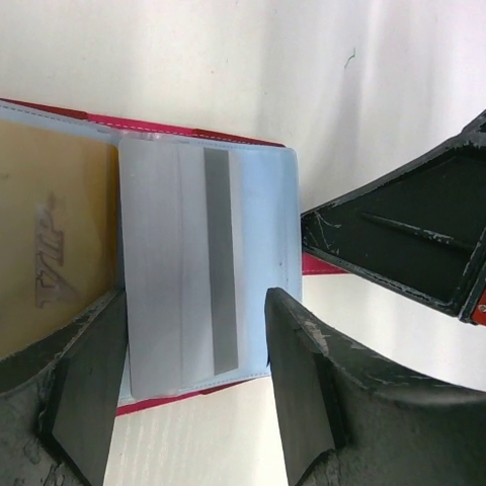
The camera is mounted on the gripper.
Which horizontal direction in the image must a gripper holding the gold card at (27, 253) go to deliver it to the light-blue card at (179, 263), right or left?
=> right
If the image were rotated 180 degrees, which side of the gold card at (27, 253) would the light-blue card at (179, 263) be on, left or right?
=> left
